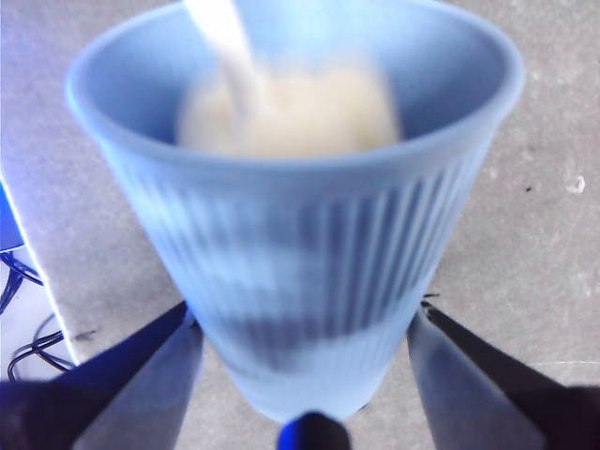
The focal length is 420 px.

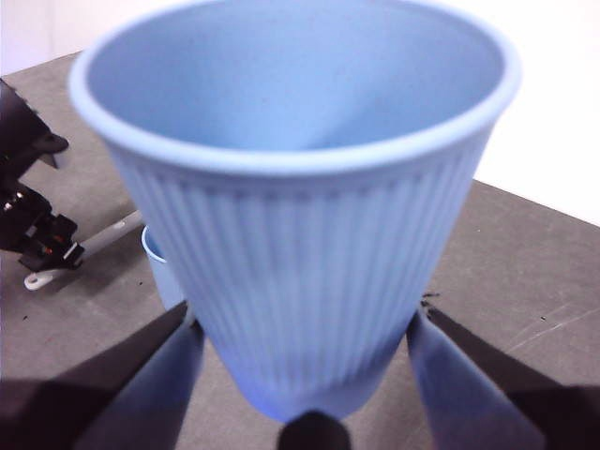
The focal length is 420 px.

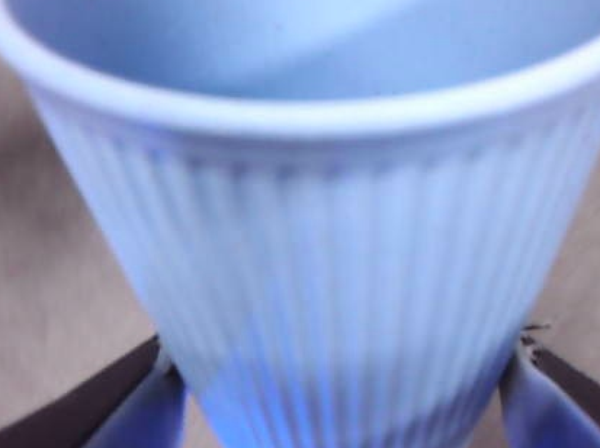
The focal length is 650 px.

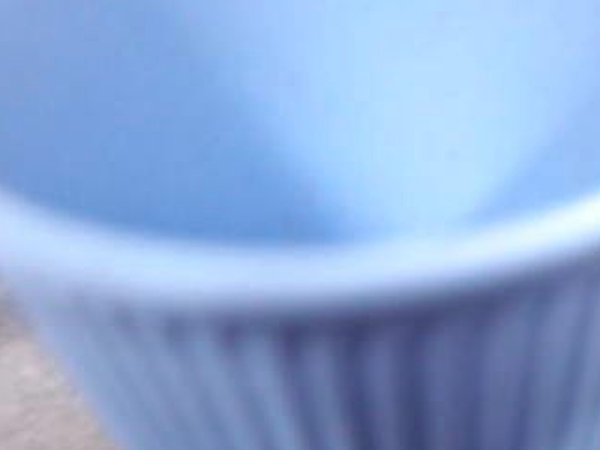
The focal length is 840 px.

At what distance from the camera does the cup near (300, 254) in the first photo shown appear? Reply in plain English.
Along the camera's viewing axis, the cup near (300, 254) in the first photo shown is 68 millimetres out.
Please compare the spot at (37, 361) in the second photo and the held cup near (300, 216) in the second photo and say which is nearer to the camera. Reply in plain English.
Of the spot at (37, 361) in the second photo and the held cup near (300, 216) in the second photo, nearest the camera position is the held cup near (300, 216) in the second photo.
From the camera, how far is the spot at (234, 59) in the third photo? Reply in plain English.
The spot at (234, 59) in the third photo sits 123 millimetres from the camera.
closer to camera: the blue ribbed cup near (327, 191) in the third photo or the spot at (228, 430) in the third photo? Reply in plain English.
Of the blue ribbed cup near (327, 191) in the third photo and the spot at (228, 430) in the third photo, the lower depth value goes to the blue ribbed cup near (327, 191) in the third photo.
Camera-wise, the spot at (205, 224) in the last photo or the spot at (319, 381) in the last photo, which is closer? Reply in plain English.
Measured from the camera, the closer of the spot at (205, 224) in the last photo and the spot at (319, 381) in the last photo is the spot at (319, 381) in the last photo.
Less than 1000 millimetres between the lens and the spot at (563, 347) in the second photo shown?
Yes.
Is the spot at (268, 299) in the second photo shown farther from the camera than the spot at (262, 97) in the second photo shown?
No.
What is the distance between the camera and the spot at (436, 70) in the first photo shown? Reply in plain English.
From the look of it, the spot at (436, 70) in the first photo shown is 99 millimetres from the camera.
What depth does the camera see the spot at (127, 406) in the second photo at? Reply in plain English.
From where the picture was taken, the spot at (127, 406) in the second photo is about 78 millimetres away.
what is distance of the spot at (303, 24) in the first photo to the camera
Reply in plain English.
From where the picture was taken, the spot at (303, 24) in the first photo is about 108 millimetres away.
